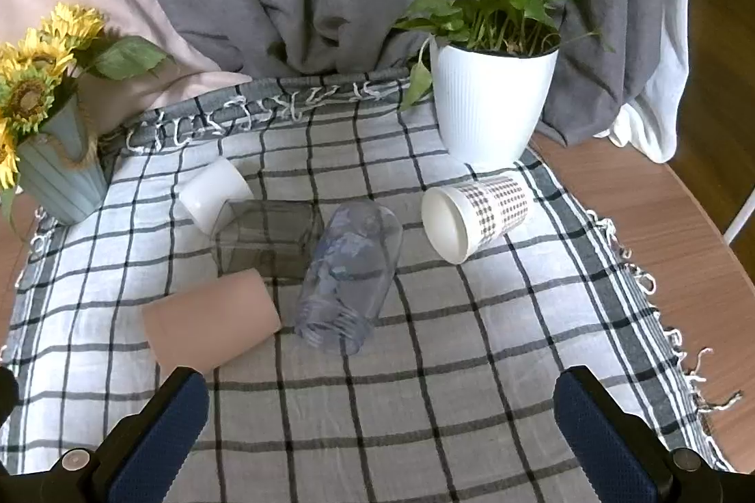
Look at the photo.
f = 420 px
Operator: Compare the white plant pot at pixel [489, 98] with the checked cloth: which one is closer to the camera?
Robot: checked cloth
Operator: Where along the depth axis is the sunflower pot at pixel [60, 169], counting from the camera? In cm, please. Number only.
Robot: 40.5
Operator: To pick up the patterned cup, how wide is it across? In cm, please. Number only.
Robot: 5.9
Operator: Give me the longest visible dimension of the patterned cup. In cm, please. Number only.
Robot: 10.6
